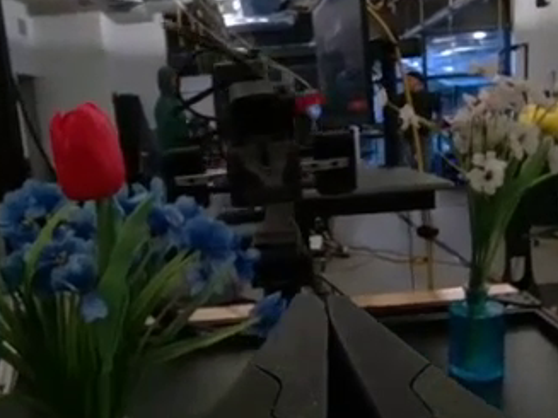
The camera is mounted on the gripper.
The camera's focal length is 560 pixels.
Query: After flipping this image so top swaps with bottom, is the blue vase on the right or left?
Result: Right.
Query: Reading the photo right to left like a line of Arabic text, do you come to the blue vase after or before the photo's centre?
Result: Before.
